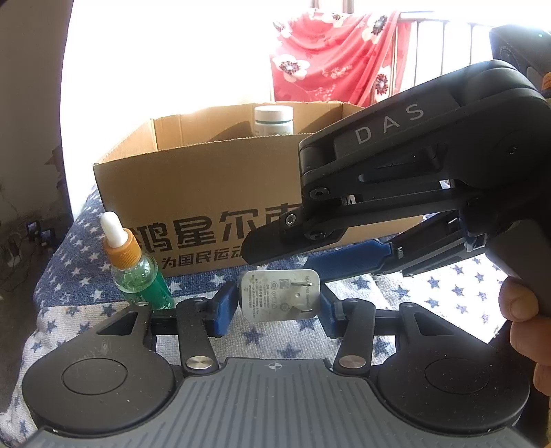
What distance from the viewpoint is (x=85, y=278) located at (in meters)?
0.209

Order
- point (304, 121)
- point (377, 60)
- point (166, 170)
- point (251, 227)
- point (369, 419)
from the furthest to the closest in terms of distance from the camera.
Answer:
point (377, 60) → point (304, 121) → point (251, 227) → point (166, 170) → point (369, 419)

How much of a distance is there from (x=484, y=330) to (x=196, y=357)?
0.218 m

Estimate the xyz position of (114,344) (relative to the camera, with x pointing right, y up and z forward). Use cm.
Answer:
(-4.8, -3.4, 6.3)

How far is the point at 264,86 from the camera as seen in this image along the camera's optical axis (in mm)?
1037

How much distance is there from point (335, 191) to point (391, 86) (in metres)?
1.287

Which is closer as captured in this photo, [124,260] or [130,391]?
[130,391]

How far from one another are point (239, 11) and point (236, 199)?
41.18 inches

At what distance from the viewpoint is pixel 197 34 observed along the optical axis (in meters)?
0.695

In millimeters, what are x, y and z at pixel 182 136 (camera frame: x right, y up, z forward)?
(-129, 132, 334)

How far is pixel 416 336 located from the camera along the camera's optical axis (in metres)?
0.070

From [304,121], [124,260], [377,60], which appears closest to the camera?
[124,260]

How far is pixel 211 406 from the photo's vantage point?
0.155 feet

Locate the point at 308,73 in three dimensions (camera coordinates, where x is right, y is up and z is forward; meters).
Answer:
(0.173, 0.807, 1.164)

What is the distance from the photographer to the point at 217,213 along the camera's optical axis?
0.193 metres

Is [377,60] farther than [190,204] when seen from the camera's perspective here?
Yes

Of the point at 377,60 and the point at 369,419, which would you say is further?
the point at 377,60

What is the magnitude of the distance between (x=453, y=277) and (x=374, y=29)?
120.5 centimetres

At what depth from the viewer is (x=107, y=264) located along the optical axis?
22.7 centimetres

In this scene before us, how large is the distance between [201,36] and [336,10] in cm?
106.3

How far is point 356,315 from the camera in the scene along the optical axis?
89 mm

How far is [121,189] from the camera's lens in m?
0.161

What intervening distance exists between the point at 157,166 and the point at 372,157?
0.137 m
